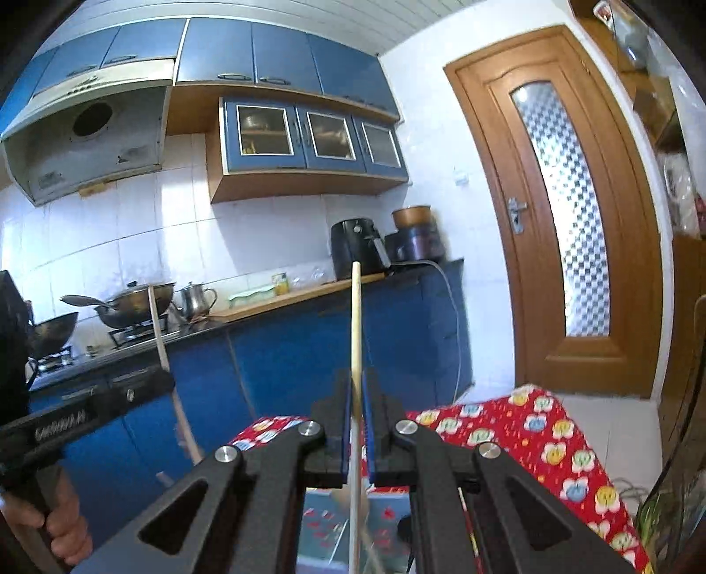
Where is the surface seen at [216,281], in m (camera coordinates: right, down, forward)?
(-0.620, -0.114, 1.112)

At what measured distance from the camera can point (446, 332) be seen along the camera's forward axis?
52.80 inches

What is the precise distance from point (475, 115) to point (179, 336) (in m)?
1.621

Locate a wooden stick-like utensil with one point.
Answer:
(355, 327)

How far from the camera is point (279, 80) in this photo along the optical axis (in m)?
0.880

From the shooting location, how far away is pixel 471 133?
1132 millimetres

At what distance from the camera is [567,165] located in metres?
0.831

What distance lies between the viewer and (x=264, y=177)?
1002mm

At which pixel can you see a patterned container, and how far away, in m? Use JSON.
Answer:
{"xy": [327, 526], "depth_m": 0.176}

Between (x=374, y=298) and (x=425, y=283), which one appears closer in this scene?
(x=374, y=298)

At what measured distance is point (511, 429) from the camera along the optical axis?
308 mm

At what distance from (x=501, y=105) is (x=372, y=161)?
79.4 centimetres

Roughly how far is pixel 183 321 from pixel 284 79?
3.897 ft

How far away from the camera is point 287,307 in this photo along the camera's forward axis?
2.597 ft

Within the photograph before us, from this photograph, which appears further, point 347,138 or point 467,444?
point 347,138

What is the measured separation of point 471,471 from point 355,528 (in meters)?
0.073

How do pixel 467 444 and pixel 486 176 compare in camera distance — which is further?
pixel 486 176

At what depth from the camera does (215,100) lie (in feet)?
2.623

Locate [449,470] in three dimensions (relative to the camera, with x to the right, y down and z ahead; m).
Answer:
(0.026, 0.045, 0.061)
